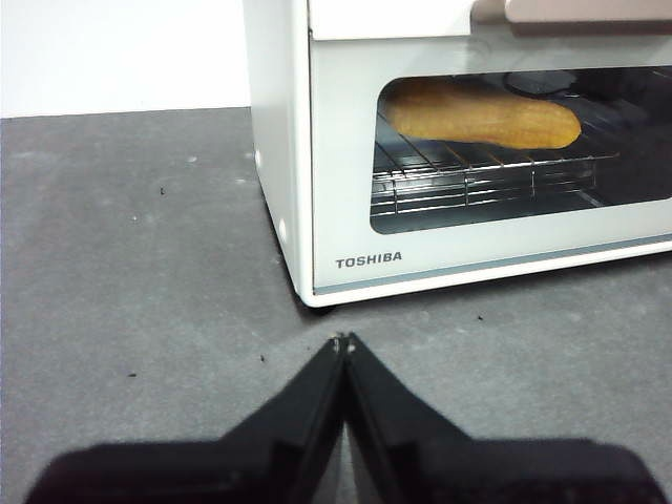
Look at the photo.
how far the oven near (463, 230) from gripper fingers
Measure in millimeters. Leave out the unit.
184

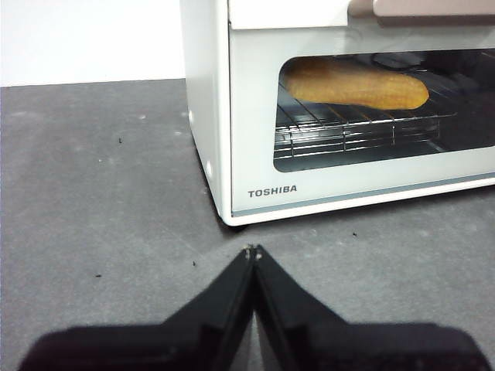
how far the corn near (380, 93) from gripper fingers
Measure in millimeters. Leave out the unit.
202

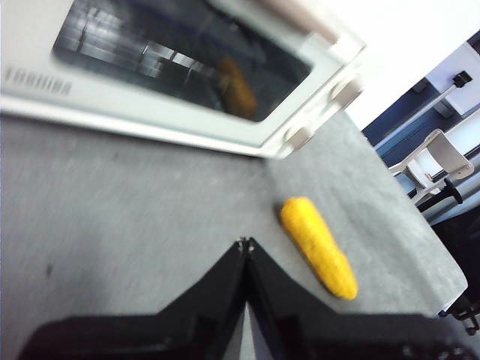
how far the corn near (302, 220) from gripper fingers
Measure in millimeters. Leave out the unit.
293

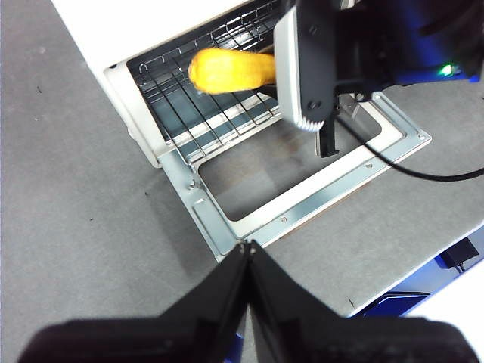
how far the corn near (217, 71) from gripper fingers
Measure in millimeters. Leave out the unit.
142

